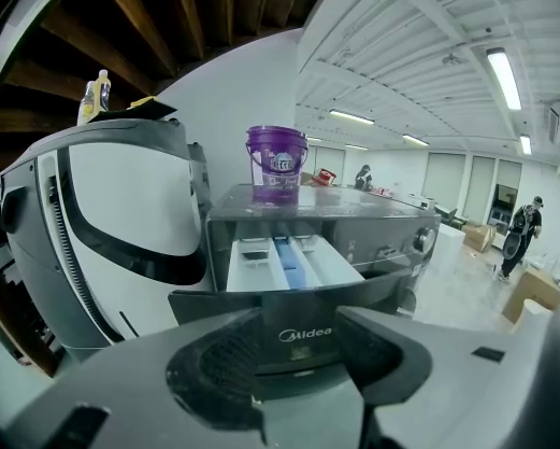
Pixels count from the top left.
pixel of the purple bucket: x=277, y=166
